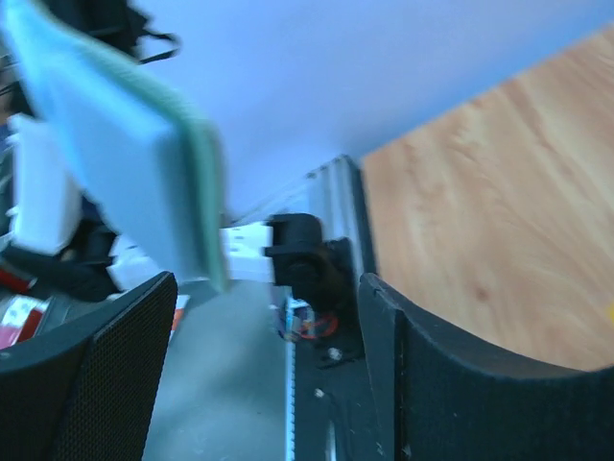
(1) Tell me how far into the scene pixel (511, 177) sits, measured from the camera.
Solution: Pixel (511, 177) sits about 53 cm away.
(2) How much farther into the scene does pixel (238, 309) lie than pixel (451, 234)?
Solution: Pixel (238, 309) sits 16 cm further back.
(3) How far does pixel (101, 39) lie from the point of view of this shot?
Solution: The depth is 22 cm.
